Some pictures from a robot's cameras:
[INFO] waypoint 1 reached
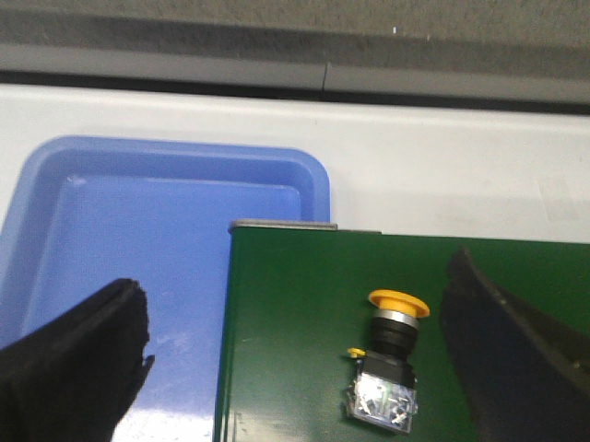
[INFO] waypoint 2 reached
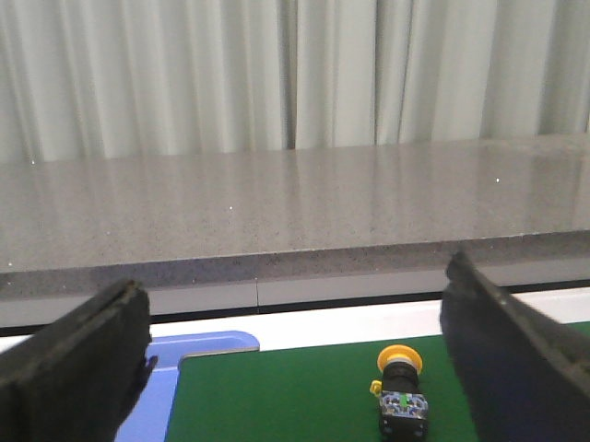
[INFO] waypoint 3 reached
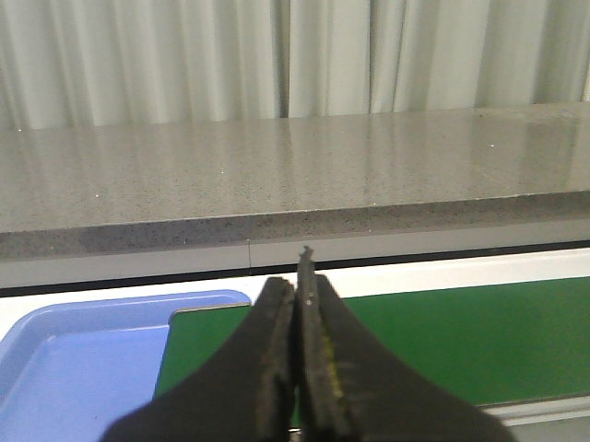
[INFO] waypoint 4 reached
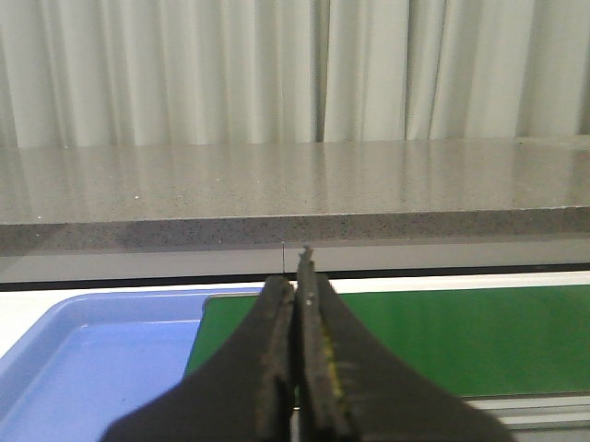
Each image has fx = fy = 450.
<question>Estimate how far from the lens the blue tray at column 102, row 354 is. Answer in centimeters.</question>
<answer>Looks like 47.1cm.</answer>
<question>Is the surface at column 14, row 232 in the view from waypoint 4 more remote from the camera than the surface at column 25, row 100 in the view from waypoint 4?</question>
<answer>no</answer>
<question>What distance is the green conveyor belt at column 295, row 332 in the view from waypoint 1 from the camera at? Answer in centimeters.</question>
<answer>It's roughly 29.9cm from the lens.</answer>
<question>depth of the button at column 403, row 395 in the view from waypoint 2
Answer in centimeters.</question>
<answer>It's about 36.3cm away.</answer>
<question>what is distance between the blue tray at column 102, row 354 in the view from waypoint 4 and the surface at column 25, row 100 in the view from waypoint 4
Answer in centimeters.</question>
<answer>89.4cm or so.</answer>
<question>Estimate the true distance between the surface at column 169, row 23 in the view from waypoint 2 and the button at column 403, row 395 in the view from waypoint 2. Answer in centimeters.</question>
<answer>roughly 101.9cm</answer>
